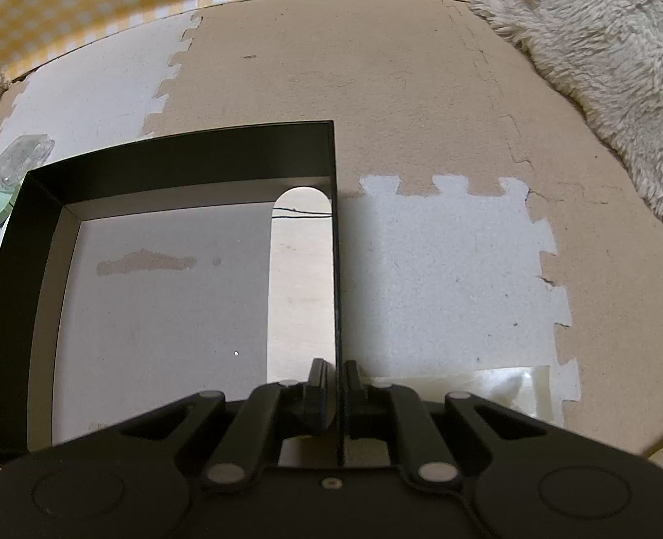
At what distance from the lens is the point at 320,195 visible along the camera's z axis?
8.04 inches

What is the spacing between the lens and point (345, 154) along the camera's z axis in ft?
0.775

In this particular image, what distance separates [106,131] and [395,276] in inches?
11.06

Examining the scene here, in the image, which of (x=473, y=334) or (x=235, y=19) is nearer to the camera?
(x=473, y=334)

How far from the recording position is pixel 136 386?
0.182 metres

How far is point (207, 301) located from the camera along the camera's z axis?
0.200m

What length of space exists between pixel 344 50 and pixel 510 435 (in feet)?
1.044

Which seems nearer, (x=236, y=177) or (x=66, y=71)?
(x=236, y=177)

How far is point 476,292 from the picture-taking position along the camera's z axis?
19.8 centimetres

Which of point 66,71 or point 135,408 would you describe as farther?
point 66,71

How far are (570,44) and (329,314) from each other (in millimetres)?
292

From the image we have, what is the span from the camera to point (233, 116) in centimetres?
25.7

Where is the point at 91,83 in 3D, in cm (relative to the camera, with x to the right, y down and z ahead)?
(-27.0, -21.1, 30.1)

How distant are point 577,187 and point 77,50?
60.1 cm

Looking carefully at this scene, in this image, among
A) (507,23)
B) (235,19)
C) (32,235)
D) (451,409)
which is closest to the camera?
(451,409)

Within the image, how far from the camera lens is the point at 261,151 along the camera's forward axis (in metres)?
0.180

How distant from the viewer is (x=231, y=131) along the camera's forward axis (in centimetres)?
16.2

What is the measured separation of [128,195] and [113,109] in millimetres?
149

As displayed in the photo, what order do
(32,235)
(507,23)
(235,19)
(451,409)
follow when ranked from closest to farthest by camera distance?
1. (451,409)
2. (32,235)
3. (507,23)
4. (235,19)

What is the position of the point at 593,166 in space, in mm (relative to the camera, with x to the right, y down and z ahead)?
(214, -86, 231)

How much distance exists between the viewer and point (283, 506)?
0.153ft

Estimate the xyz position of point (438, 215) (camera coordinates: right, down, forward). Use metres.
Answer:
(0.066, -0.034, 0.217)

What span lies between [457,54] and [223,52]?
220mm
